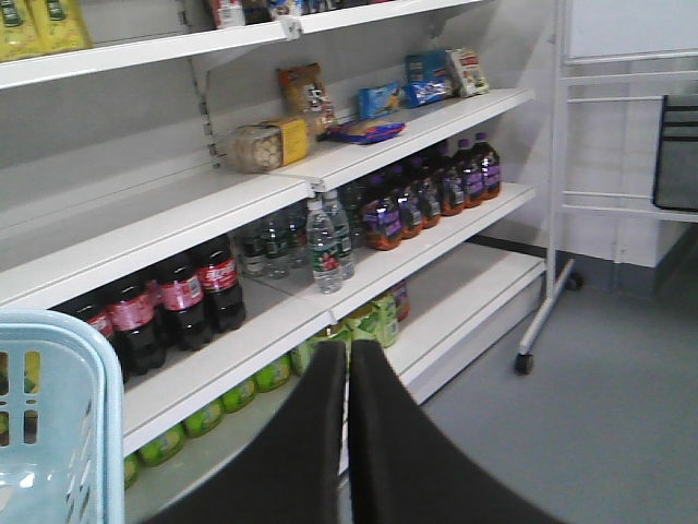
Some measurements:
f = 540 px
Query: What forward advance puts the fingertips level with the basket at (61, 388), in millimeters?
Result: Approximately 173 millimeters.
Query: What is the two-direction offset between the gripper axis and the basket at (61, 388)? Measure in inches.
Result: Left 6.6 inches, then down 4.9 inches.
